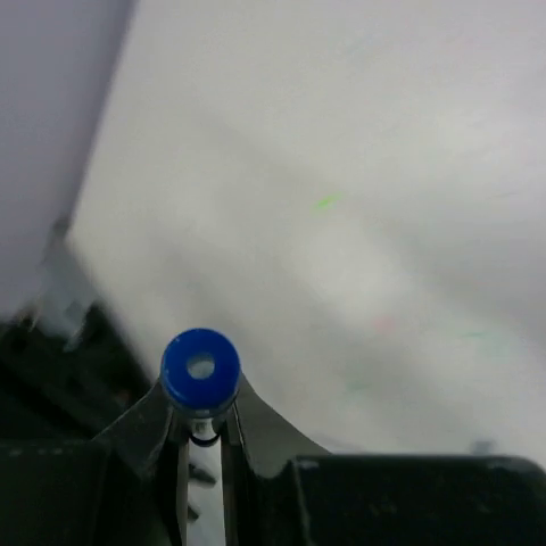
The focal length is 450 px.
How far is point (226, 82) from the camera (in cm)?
39.8
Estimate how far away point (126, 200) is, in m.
0.518
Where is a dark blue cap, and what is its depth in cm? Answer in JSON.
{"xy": [208, 393], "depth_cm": 7.9}
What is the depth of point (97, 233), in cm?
56.9
